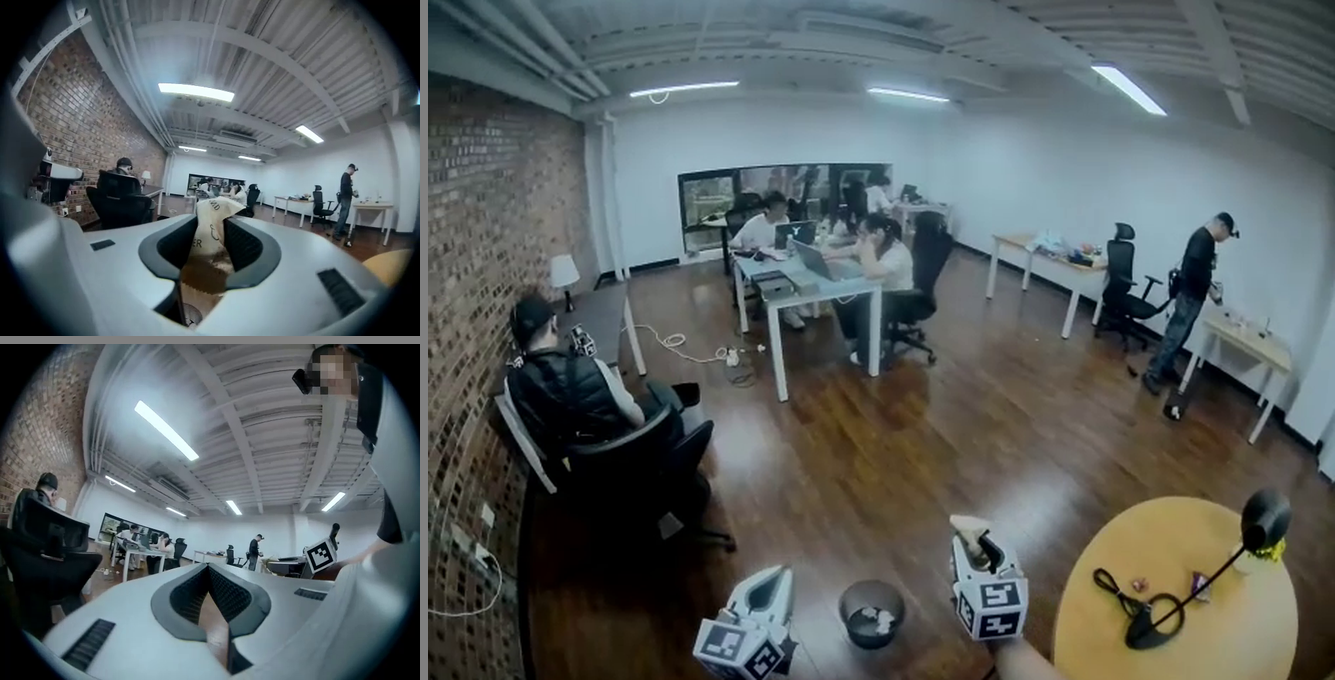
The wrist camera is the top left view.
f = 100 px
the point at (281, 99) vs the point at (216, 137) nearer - The point at (281, 99)
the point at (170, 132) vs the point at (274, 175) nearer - The point at (170, 132)
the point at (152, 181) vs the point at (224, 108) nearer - The point at (224, 108)
